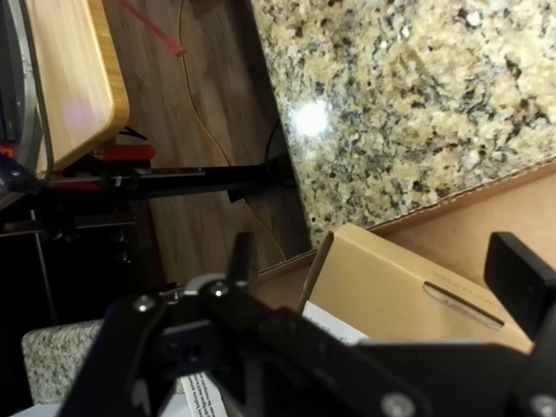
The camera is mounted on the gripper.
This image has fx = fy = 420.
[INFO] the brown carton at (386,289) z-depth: 24.5 cm.
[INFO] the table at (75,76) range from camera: 40.4 cm.
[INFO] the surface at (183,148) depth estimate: 169.0 cm.
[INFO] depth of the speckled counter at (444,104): 27.5 cm.
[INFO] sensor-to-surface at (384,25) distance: 29.4 cm.
